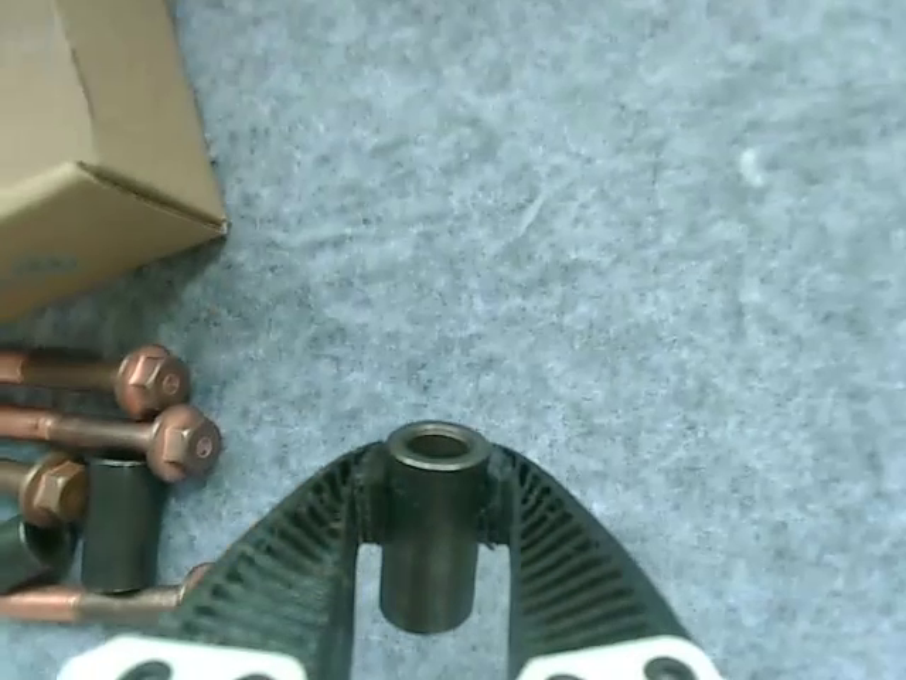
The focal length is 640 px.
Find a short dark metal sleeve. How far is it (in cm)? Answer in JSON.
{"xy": [416, 580], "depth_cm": 11.3}
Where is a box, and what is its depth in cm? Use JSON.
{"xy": [108, 184], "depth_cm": 13.1}
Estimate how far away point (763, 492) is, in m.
0.151
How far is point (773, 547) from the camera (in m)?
0.150
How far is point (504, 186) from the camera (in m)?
0.164
